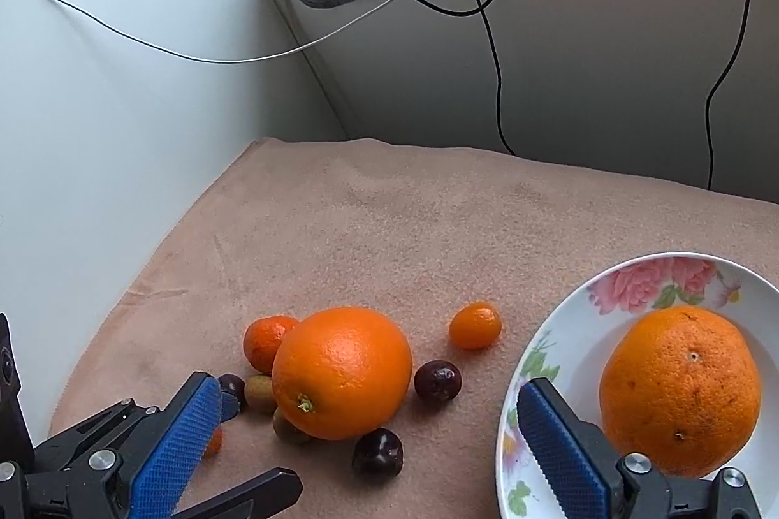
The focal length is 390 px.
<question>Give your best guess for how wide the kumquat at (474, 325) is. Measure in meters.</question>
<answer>0.029m</answer>
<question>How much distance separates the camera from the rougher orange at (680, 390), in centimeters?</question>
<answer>9.7cm</answer>
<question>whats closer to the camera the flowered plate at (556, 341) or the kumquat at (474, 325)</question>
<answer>the flowered plate</answer>
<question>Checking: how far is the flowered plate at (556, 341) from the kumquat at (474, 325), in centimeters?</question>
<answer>4.5cm</answer>
